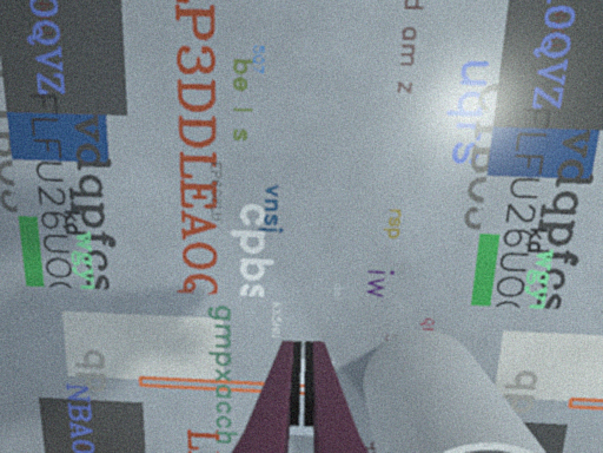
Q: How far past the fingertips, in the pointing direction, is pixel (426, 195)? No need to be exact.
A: 117 mm
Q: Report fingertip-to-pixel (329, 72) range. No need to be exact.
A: 154 mm
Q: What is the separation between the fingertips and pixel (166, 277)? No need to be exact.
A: 147 mm
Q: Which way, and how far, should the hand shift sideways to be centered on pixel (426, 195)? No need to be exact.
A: right 69 mm
